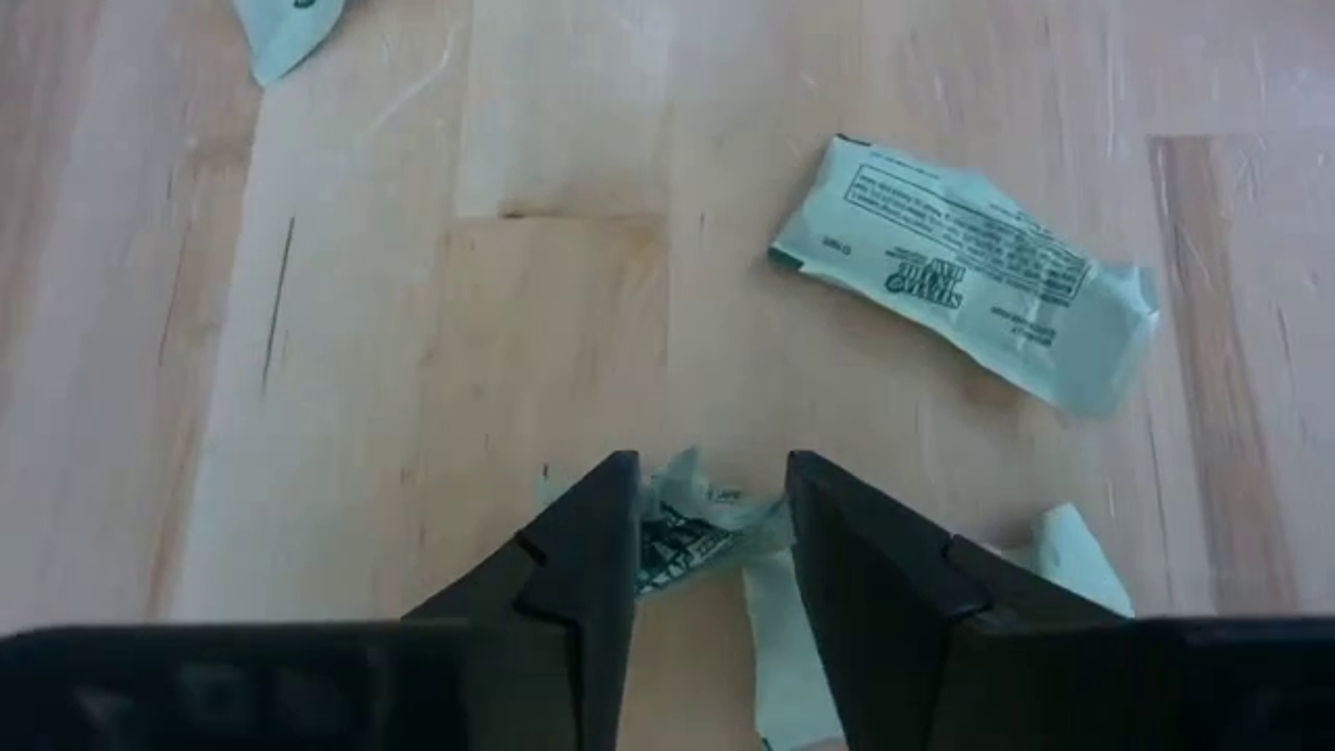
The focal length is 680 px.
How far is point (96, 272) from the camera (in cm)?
14.1
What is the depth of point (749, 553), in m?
0.111
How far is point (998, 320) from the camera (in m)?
0.114
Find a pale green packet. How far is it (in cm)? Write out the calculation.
Pixel: (906, 230)
Opposite edges: (814, 186), (1141, 354)
Apparent span = sqrt((1141 - 814)**2 + (354 - 186)**2) = 368 px
Physical span ~ 6.1 cm
Depth = focal length * physical span / apparent span = 680 * 6.1 / 368 = 11.3 cm
